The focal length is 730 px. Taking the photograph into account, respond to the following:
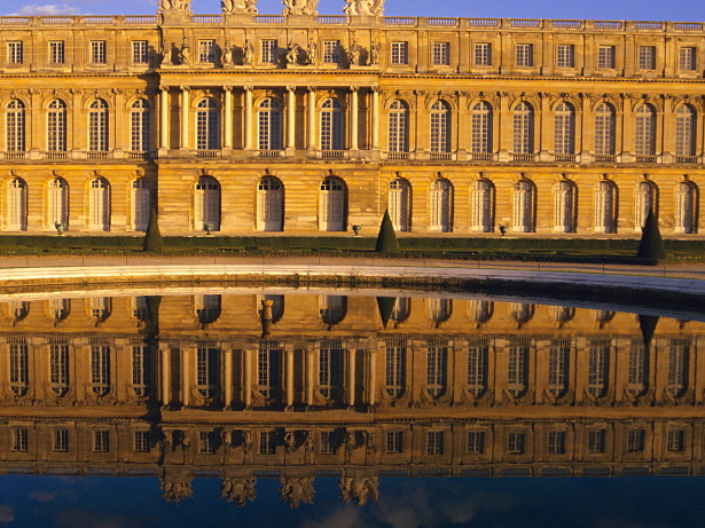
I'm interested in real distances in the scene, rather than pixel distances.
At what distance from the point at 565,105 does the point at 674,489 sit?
4139cm

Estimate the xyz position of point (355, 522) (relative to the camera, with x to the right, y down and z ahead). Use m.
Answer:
(0.02, 2.19, 6.21)

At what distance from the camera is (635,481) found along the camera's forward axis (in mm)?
7603

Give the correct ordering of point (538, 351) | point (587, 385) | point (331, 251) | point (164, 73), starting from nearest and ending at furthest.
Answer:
point (587, 385) < point (538, 351) < point (331, 251) < point (164, 73)

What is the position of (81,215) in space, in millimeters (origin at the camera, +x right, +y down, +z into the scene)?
(-16465, -2940, 42845)

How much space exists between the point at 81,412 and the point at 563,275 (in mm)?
17205

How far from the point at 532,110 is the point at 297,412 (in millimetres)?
39525

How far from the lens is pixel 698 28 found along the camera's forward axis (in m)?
46.2

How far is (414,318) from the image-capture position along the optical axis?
1690cm

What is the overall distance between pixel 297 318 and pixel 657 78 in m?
37.1

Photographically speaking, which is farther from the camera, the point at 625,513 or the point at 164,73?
the point at 164,73

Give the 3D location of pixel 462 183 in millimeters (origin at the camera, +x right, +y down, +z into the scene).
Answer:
(6562, -4858, 44980)

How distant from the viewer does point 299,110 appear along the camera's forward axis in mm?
42636

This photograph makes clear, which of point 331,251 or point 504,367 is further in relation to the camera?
point 331,251

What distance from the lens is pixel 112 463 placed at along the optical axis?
7374mm

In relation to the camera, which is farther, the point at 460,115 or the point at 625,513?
the point at 460,115

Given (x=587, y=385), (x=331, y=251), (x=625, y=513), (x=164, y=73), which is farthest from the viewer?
(x=164, y=73)

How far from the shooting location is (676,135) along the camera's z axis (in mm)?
46760

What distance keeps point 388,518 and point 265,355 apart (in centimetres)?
663

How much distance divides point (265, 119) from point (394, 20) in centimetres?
981

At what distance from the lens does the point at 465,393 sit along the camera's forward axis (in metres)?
10.7

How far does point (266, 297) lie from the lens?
20.2 meters

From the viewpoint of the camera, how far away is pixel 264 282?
77.1 ft
